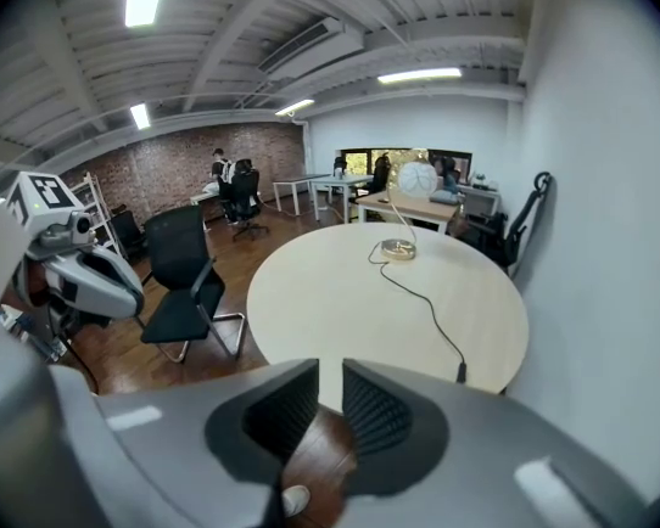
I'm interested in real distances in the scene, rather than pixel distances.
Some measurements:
How far do you reckon pixel column 262, row 213 is from pixel column 436, row 135? About 4.27 meters.
What distance separates pixel column 305, row 201 from the camera? About 4.99 meters.
For this image, determine the depth of pixel column 436, row 135. About 3.01 meters.
